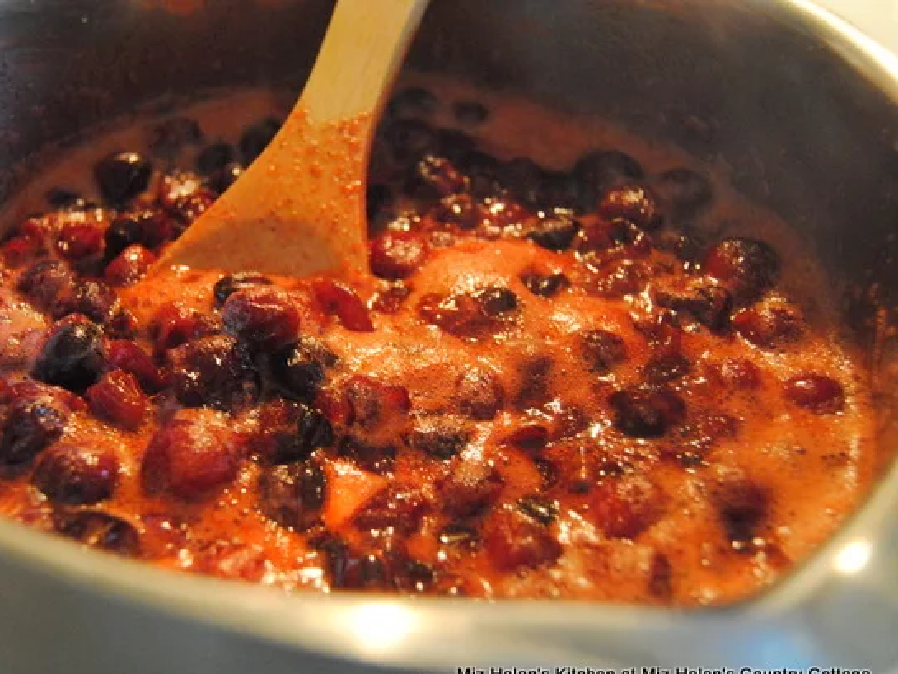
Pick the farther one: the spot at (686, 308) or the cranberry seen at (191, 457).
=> The spot at (686, 308)
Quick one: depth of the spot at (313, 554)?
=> 24.7 centimetres
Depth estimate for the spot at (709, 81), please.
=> 32.1 centimetres
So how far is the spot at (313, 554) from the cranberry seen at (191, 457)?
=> 2.8 centimetres
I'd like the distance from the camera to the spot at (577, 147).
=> 34.7 centimetres
